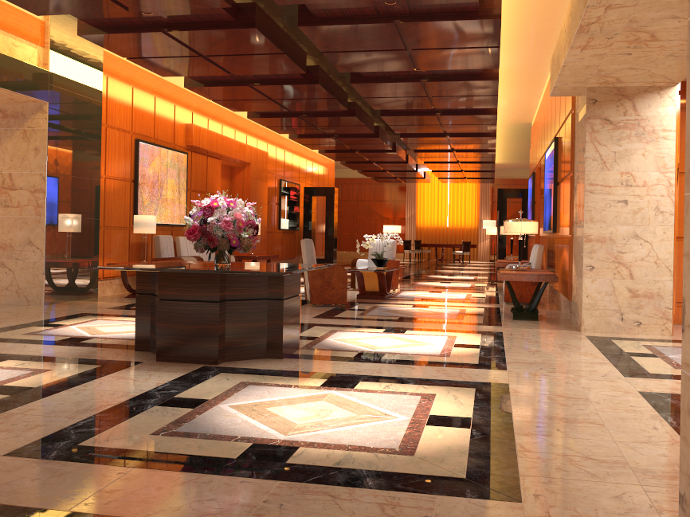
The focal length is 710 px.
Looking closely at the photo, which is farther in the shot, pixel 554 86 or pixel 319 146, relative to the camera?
pixel 319 146

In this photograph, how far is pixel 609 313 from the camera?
780 cm

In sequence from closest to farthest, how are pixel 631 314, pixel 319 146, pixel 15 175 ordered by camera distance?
pixel 631 314
pixel 15 175
pixel 319 146

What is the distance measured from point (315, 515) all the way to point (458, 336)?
490 centimetres

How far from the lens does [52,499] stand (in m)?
2.75

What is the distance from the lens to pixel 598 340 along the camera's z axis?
7.26 metres

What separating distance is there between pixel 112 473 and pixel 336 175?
3093cm

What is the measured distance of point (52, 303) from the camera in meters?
9.75

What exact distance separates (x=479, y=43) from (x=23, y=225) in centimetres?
644

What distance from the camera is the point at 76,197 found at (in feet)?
33.5

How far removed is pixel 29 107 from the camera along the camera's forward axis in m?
9.55

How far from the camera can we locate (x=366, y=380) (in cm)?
506

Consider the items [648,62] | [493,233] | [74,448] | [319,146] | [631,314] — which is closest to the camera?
[74,448]

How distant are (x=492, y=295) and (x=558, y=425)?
28.7 feet

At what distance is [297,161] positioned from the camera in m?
21.8

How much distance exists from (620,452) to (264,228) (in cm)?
1534

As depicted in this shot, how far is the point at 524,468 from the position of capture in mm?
3194

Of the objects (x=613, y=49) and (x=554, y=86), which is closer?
(x=613, y=49)

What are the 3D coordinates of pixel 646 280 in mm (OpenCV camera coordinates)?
(3306, 244, 7716)

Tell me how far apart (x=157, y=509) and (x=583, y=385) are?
132 inches

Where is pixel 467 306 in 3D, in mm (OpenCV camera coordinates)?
(1832, 714, 10585)

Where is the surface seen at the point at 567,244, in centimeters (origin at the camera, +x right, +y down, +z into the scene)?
(286, -17, 904)
